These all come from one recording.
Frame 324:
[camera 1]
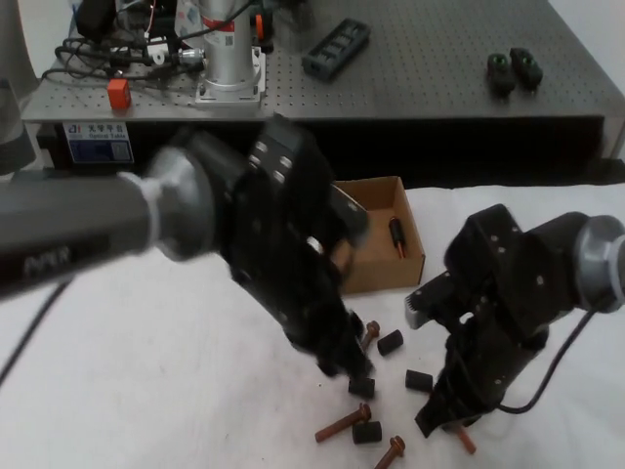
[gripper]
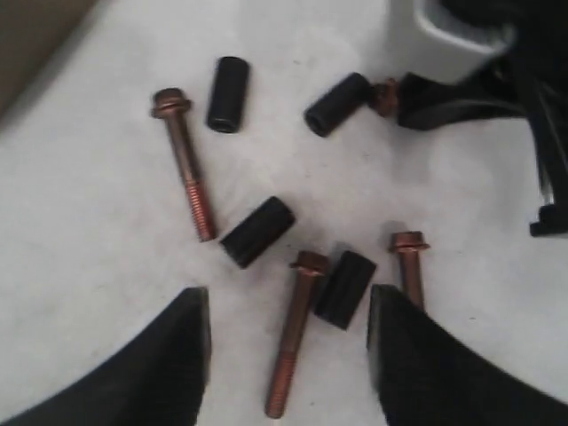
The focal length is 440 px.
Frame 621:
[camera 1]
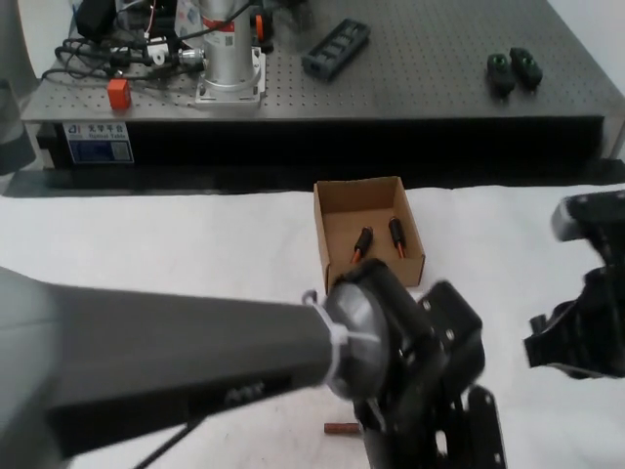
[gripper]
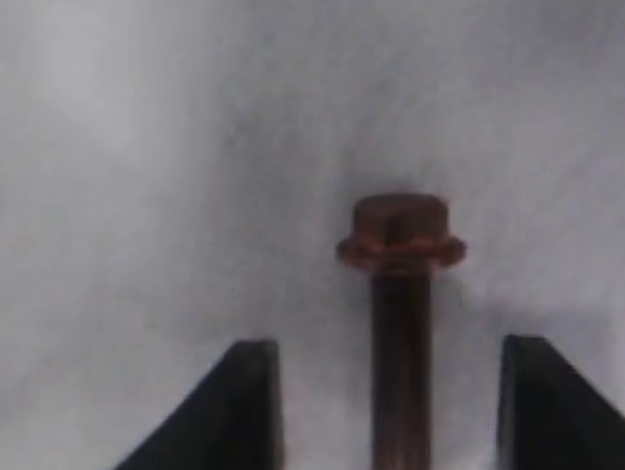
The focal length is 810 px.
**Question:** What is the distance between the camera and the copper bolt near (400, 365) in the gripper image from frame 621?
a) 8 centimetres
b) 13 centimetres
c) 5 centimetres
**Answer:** b

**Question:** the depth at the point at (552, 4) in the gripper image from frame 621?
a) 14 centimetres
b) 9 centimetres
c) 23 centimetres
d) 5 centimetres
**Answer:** a

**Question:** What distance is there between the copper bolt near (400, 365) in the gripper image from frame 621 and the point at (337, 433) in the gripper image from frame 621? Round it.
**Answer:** 2 centimetres

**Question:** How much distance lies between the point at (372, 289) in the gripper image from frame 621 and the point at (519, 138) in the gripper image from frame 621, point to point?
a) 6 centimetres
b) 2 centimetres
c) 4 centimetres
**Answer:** c

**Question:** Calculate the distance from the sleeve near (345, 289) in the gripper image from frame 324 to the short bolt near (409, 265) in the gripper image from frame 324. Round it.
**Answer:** 4 centimetres

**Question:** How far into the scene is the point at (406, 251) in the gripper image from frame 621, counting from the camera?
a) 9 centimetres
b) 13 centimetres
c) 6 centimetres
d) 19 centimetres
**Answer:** b

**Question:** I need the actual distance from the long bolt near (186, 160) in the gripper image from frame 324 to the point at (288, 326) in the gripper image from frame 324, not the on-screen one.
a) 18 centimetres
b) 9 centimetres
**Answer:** b

